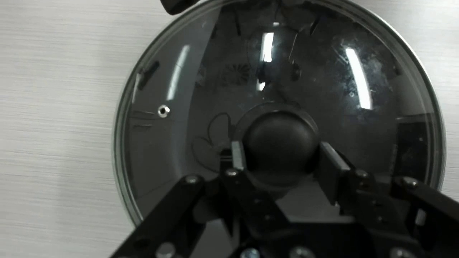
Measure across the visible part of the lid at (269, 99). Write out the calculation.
Real size ≈ 25.5 cm
Opposite edges: (116, 118), (428, 80)
Size in the image = √((428 − 116)² + (118 − 80)²) = 314 px
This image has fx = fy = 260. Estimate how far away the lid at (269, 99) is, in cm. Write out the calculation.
Distance from the camera = focal length × real size / size in the image = 260 × 25.5 / 314 = 21.1 cm
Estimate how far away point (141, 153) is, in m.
0.230
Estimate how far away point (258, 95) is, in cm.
21.5
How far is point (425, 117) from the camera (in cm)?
20.2
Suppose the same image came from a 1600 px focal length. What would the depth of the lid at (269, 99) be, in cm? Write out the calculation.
Distance from the camera = focal length × real size / size in the image = 1600 × 25.5 / 314 = 129.9 cm
